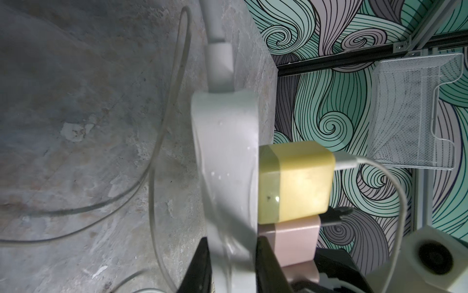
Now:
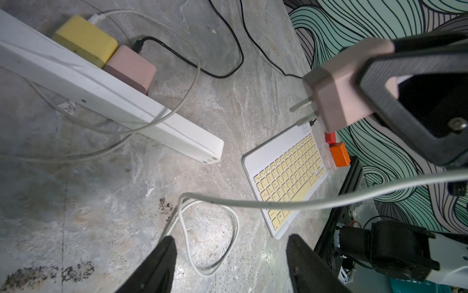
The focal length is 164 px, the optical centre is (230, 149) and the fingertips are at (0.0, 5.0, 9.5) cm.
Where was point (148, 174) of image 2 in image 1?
[112, 245]
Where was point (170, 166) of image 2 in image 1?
[139, 240]
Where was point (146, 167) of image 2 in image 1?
[115, 235]
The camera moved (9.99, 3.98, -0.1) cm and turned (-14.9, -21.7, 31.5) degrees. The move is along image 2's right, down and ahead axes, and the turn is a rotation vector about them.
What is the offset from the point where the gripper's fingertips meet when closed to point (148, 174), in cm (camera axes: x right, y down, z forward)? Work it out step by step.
Same point in image 1: (112, 245)
Lens distortion: small
With the camera's turn undone = (112, 245) rotated by (14.9, 21.7, -31.5) degrees = (235, 210)
Disparity in x = 235 - 148 = 87 px
Pixels from centre = 235 - 230 = 5 px
Depth = (focal length * move right - pixels from centre * move ahead) / disparity = (164 * 9.99 - 5 * (-0.1)) / 87 = (1638.36 - (-0.5)) / 87 = 1638.86 / 87 = 18.8 cm
Right of the camera ~ -9.4 cm
Down from the camera ~ 2.7 cm
Offset = (right, down, depth) - fingertips = (-9.4, 2.7, 18.8) - (0.0, 5.0, 9.5) = (-9.4, -2.3, 9.3) cm
Between the fingers? no
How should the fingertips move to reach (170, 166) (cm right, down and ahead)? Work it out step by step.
Same point in image 1: (139, 240)
Lens distortion: small
With the camera's turn undone = (139, 240) rotated by (14.9, 21.7, -31.5) degrees = (250, 200)
Disparity in x = 250 - 170 = 80 px
Pixels from centre = 250 - 230 = 20 px
Depth = (focal length * move right - pixels from centre * move ahead) / disparity = (164 * 9.99 - 20 * (-0.1)) / 80 = (1638.36 - (-2)) / 80 = 1640.36 / 80 = 20.5 cm
Right of the camera = (x - centre x) * depth / focal length = (170 - 230) * 20.5 / 164 = -7.5 cm
Down from the camera = (y - centre y) * depth / focal length = (166 - 149) * 20.5 / 164 = 2.1 cm
Offset = (right, down, depth) - fingertips = (-7.5, 2.1, 20.5) - (0.0, 5.0, 9.5) = (-7.5, -2.9, 11.0) cm
Between the fingers? no
